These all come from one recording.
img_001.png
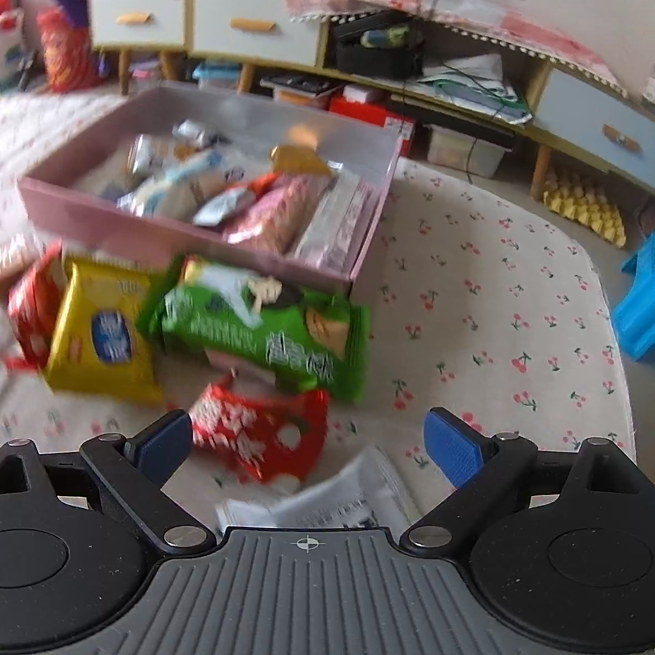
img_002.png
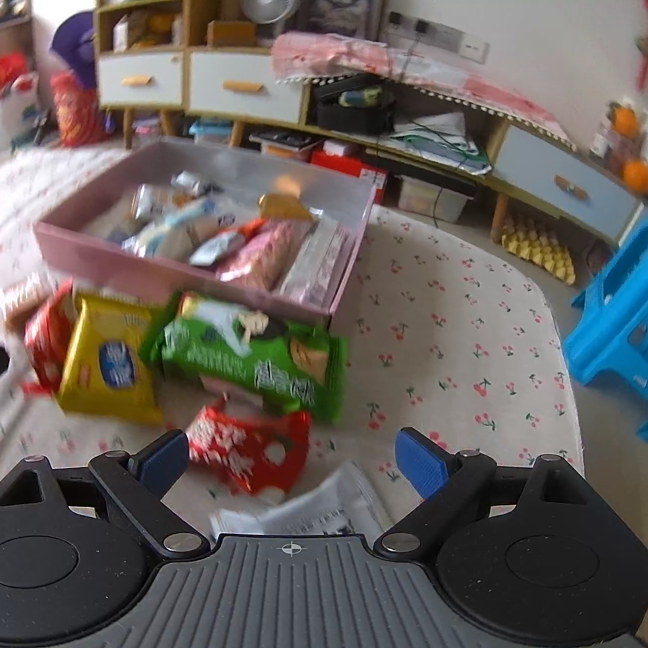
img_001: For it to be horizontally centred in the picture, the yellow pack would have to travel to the right.
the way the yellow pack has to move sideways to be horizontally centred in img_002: right.
